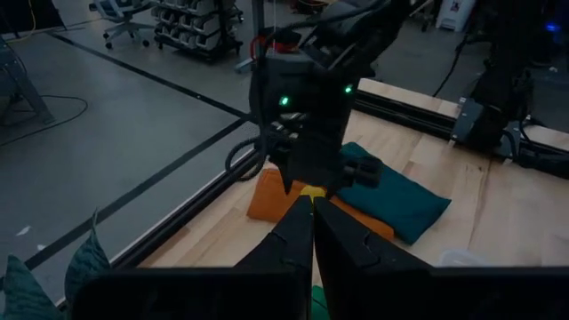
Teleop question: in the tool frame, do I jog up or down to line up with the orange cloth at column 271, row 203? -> It's down.
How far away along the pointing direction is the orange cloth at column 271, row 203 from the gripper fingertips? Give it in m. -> The orange cloth is 0.341 m ahead.
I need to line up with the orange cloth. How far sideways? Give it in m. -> It comes to 0.036 m to the left.
